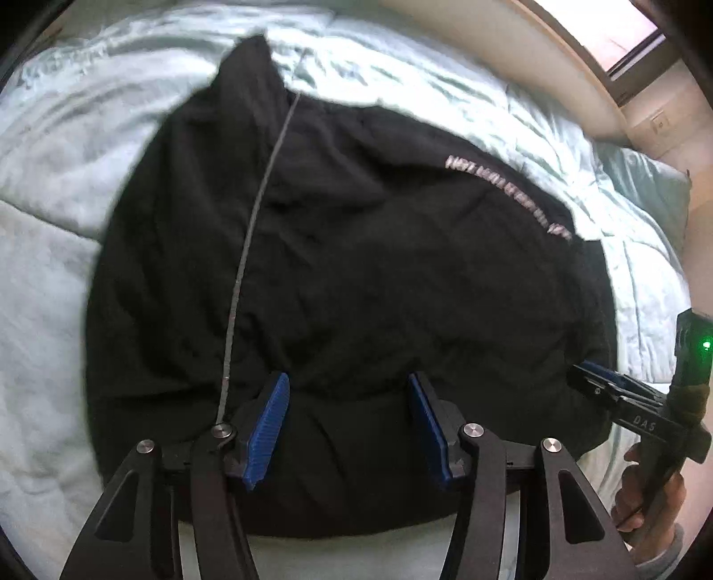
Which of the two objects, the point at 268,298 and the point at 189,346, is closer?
the point at 189,346

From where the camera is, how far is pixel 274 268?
13.0 cm

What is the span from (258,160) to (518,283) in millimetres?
186

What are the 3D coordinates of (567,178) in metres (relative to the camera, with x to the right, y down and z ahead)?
(0.470, -0.272, 0.418)

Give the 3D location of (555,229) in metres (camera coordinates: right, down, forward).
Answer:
(0.203, -0.074, 0.213)

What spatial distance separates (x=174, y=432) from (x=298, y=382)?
0.064 meters

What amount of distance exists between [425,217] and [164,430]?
18.1cm

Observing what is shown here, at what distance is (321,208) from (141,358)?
0.119 metres

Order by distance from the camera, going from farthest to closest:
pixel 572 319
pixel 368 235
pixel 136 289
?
pixel 572 319 > pixel 368 235 > pixel 136 289

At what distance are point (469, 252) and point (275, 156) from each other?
133 millimetres

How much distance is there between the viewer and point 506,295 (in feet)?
0.542

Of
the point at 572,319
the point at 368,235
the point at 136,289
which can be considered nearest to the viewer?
the point at 136,289

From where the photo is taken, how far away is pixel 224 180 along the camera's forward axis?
0.119 meters

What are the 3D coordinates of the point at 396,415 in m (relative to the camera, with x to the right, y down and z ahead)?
(0.022, 0.056, 0.130)

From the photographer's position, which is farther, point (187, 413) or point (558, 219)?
point (558, 219)

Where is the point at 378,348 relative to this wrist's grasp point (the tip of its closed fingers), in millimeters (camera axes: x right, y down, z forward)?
(13, -12, 6)

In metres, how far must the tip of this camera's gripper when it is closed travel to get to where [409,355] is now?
0.033

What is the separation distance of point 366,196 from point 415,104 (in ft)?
0.890

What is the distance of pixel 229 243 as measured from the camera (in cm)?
11.8

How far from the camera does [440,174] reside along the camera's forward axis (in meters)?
0.172

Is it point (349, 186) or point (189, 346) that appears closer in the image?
point (189, 346)

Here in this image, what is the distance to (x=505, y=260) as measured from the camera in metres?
0.170

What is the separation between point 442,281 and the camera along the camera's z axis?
154mm

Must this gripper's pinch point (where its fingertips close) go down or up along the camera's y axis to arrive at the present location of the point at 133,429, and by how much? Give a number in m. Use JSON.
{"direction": "down", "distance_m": 0.021}

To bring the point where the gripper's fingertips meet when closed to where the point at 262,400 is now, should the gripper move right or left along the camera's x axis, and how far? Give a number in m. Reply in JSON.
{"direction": "left", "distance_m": 0.032}

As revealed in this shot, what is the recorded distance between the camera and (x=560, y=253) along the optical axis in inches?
8.07

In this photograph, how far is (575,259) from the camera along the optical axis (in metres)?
0.220
